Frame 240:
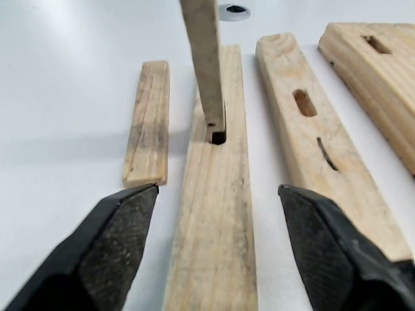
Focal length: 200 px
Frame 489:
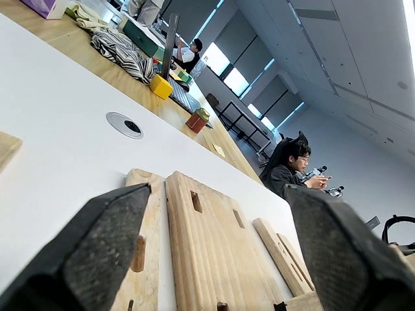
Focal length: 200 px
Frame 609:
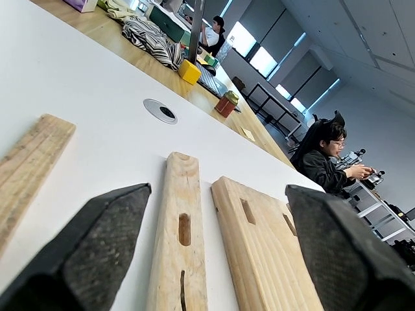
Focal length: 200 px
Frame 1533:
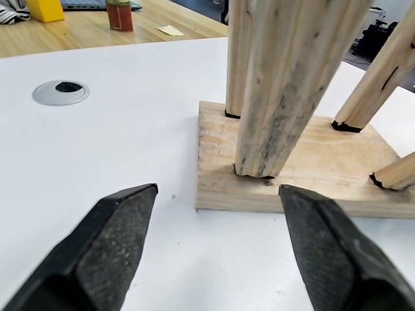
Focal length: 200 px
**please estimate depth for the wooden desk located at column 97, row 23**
Approx. 475 mm.

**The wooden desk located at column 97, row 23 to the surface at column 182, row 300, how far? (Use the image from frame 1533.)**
Approx. 622 mm.

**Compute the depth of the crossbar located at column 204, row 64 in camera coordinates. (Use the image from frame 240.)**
Approx. 82 mm.

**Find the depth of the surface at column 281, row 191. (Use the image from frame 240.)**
Approx. 90 mm.

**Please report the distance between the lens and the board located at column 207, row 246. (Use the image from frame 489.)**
Approx. 191 mm.

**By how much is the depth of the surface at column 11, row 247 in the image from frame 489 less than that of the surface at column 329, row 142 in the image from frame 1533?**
110 mm.

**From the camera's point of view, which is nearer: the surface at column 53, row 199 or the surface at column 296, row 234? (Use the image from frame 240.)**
The surface at column 296, row 234.

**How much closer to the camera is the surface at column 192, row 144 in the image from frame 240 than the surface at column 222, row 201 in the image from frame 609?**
104 mm.

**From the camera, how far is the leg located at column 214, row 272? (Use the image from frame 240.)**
Approx. 86 mm.

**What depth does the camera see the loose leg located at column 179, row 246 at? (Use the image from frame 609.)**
Approx. 145 mm.

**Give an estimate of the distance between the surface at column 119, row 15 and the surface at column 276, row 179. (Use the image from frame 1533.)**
Approx. 533 mm.

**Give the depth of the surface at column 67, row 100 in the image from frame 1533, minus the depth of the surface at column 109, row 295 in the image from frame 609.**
170 mm.

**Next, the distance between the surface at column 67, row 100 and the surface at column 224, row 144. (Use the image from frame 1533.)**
Approx. 196 mm.

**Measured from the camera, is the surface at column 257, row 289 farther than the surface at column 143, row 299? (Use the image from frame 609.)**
Yes.

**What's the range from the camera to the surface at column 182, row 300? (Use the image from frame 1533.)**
Approx. 120 mm.

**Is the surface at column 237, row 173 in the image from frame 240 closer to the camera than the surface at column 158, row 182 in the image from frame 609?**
Yes.

